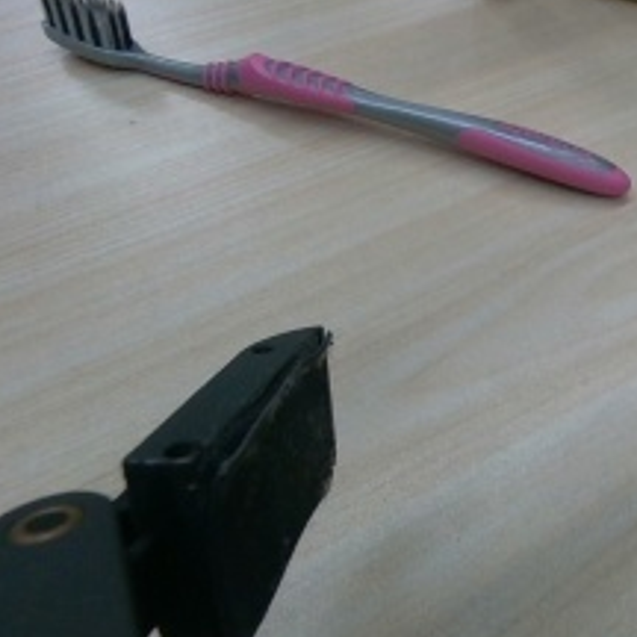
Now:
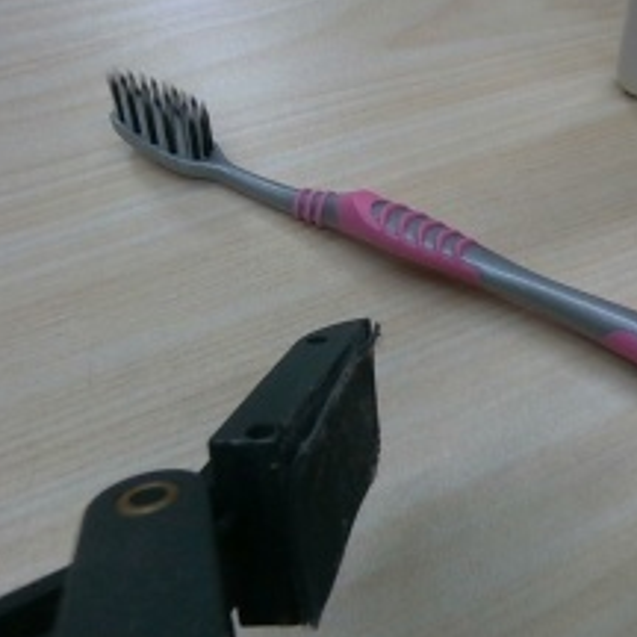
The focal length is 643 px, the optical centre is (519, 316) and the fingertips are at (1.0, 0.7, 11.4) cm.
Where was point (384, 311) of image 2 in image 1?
[283, 144]
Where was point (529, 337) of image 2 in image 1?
[402, 153]
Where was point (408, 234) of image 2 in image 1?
[295, 81]
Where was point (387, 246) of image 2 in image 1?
[280, 95]
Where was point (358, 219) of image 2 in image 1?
[255, 76]
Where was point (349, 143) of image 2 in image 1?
[249, 38]
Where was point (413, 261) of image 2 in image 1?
[302, 106]
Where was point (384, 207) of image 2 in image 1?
[274, 64]
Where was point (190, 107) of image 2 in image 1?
[108, 4]
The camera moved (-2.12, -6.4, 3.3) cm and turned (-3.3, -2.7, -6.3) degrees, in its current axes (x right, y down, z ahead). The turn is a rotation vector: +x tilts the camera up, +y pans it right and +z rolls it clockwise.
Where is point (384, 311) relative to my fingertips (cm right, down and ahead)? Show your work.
Same point in image 1: (283, 144)
Lens distortion: small
With the camera's turn undone = (283, 144) rotated by (3.3, 2.7, 6.3) degrees = (335, 83)
Parallax in y = 83 - 311 = -228 px
Pixels from centre = 83 - 316 = -233 px
Depth = (focal length * move down - pixels from centre * move ahead) / parallax = (643 * (-6.4) - (-233) * 3.3) / (-228) = (-4115.2 - (-768.9)) / (-228) = -3346.3 / (-228) = 14.7 cm
Right of the camera = (x - centre x) * depth / focal length = (384 - 519) * 14.7 / 643 = -3.1 cm
Down from the camera = (y - centre y) * depth / focal length = (311 - 316) * 14.7 / 643 = -0.1 cm
Offset = (right, down, depth) - fingertips = (-3.1, -0.1, 14.7) - (1.0, 0.7, 11.4) = (-4.1, -0.8, 3.3) cm
If I closed now, would that point be between the fingertips? no
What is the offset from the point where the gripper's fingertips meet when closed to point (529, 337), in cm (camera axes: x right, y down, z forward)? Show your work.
Same point in image 1: (402, 153)
Lens distortion: small
With the camera's turn undone = (402, 153) rotated by (3.3, 2.7, 6.3) degrees = (452, 104)
Parallax in y = 104 - 337 = -233 px
Pixels from centre = 104 - 316 = -212 px
Depth = (focal length * move down - pixels from centre * move ahead) / parallax = (643 * (-6.4) - (-212) * 3.3) / (-233) = (-4115.2 - (-699.6)) / (-233) = -3415.6 / (-233) = 14.7 cm
Right of the camera = (x - centre x) * depth / focal length = (529 - 519) * 14.7 / 643 = 0.2 cm
Down from the camera = (y - centre y) * depth / focal length = (337 - 316) * 14.7 / 643 = 0.5 cm
Offset = (right, down, depth) - fingertips = (0.2, 0.5, 14.7) - (1.0, 0.7, 11.4) = (-0.8, -0.2, 3.3) cm
If I closed now, would that point be between the fingertips? no
